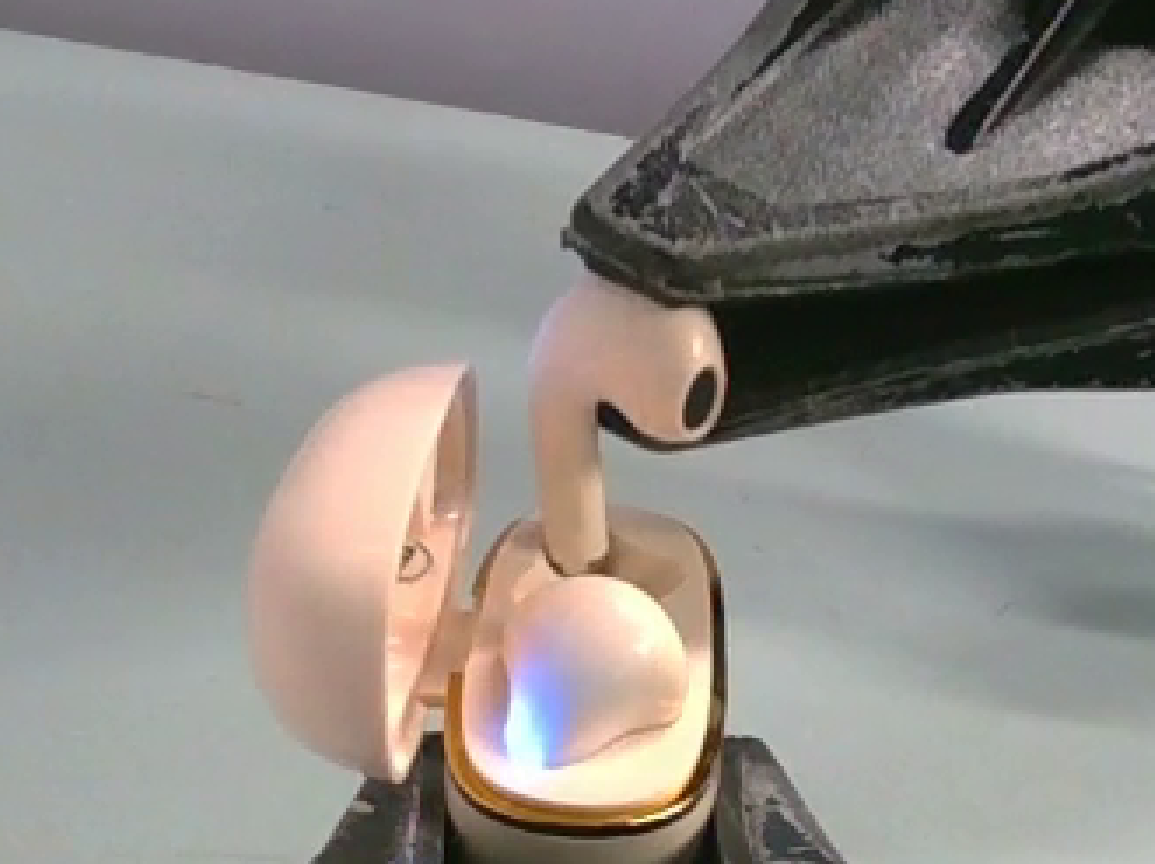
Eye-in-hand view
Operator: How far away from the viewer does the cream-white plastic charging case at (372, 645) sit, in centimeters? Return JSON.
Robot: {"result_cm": 11.6}
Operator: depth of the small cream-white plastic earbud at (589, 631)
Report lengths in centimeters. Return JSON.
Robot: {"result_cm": 12.1}
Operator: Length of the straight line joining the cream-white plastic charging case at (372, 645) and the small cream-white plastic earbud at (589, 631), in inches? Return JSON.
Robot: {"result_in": 0.7}
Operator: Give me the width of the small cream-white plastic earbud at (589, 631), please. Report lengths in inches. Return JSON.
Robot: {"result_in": 0.6}
